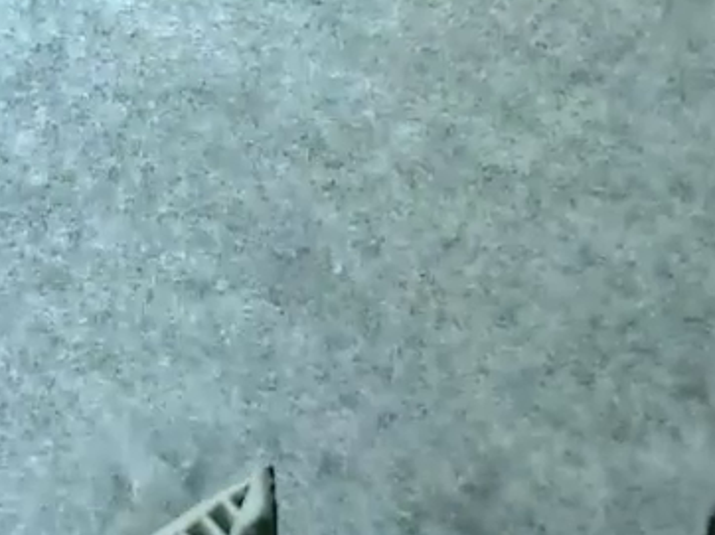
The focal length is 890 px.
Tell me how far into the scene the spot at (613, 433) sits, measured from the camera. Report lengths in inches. Approx. 7.2 in
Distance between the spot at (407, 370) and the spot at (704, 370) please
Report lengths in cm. Approx. 6.3 cm
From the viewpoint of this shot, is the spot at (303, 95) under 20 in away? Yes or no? Yes
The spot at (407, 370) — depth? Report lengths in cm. Approx. 19.0 cm
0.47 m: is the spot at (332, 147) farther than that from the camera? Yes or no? No
